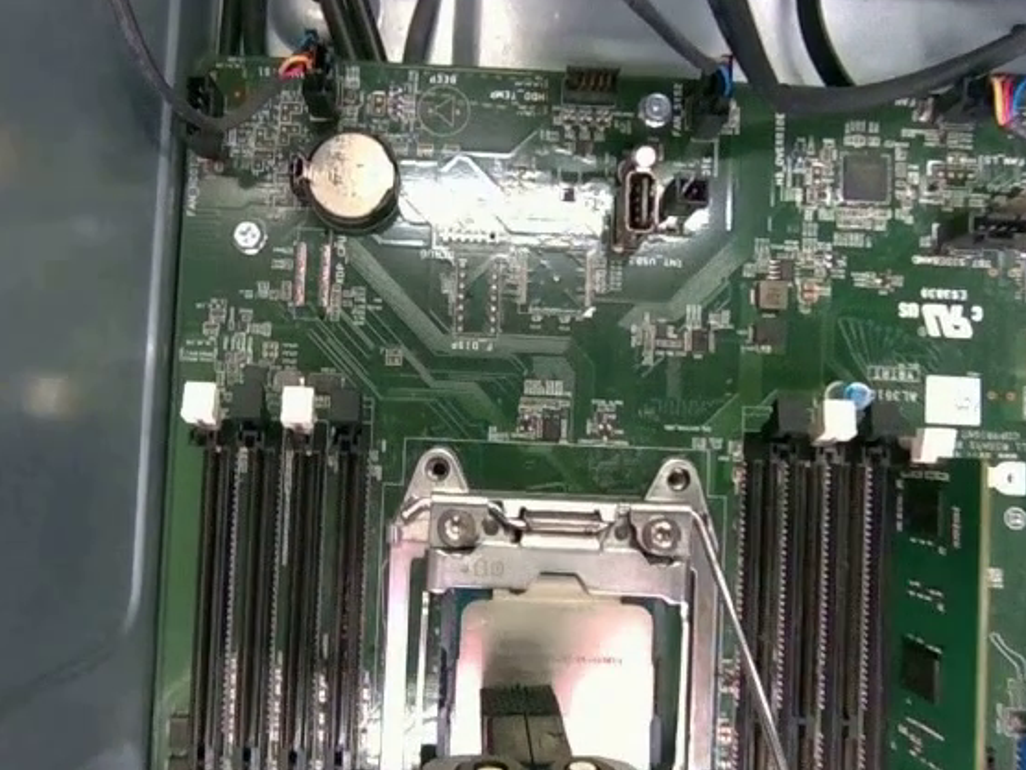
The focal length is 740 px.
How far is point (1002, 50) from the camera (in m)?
0.16
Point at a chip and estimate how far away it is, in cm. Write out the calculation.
Pixel: (864, 168)
Edges: (842, 178), (890, 178)
Size in pixels = 890 - 842 = 48 px
Real size: about 1.2 cm
Depth = focal length * real size / size in pixels = 740 * 1.2 / 48 = 18.5 cm
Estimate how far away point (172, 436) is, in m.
0.17
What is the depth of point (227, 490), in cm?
16.4
